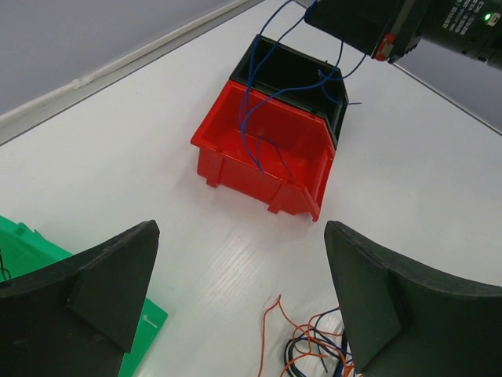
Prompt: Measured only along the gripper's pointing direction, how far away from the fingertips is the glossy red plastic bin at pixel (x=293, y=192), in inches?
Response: Approximately 5.7 inches.

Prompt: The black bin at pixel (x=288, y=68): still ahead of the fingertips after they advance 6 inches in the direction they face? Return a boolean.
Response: True

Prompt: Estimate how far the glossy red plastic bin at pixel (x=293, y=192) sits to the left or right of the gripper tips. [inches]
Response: Just about 2.1 inches to the right.

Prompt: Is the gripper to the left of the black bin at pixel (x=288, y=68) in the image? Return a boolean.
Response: True

